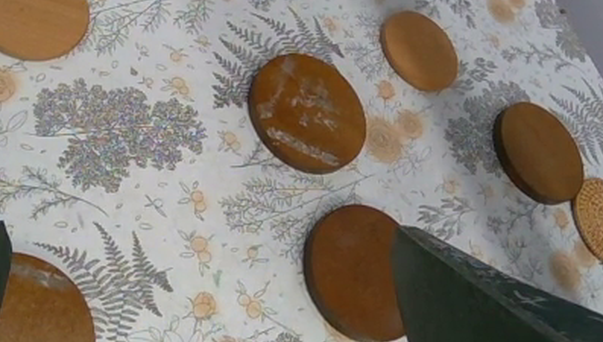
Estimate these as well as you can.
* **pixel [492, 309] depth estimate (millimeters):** 102
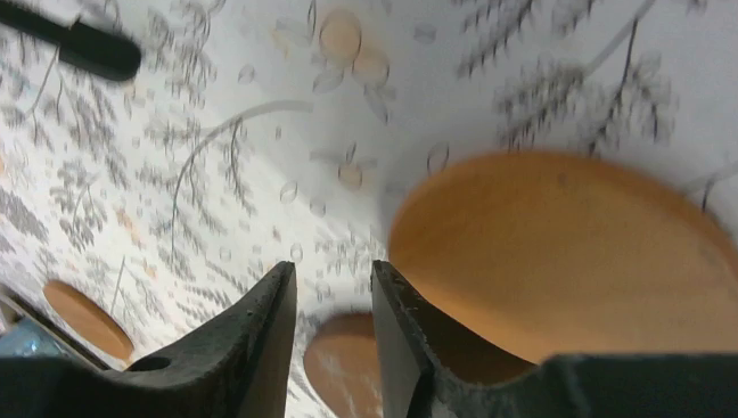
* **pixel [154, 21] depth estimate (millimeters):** 141
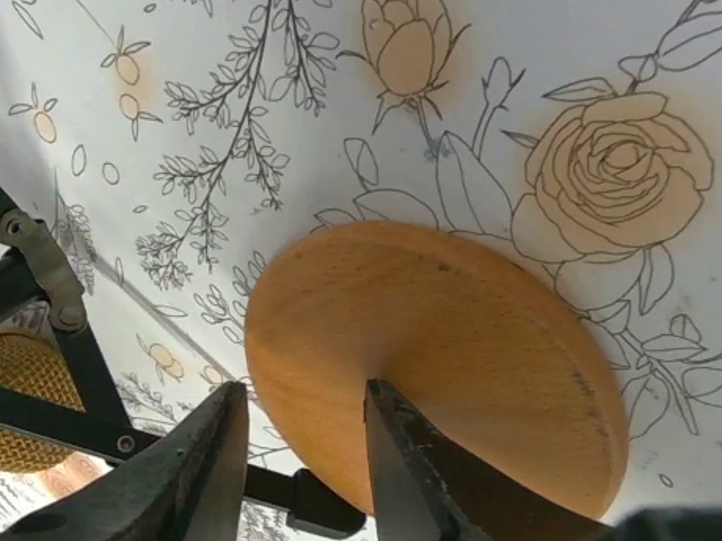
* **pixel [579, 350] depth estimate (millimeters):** 124
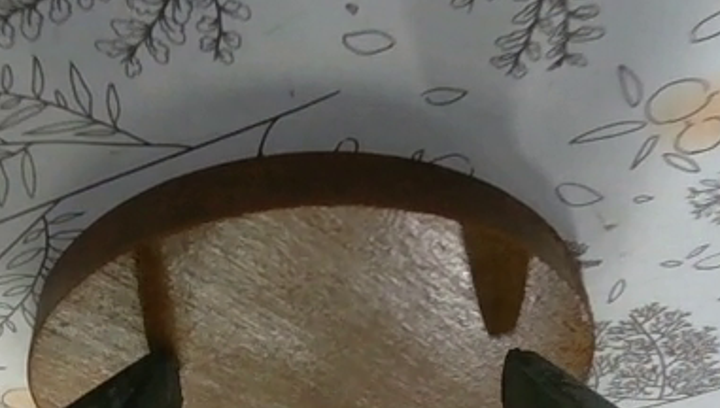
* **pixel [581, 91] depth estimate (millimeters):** 125
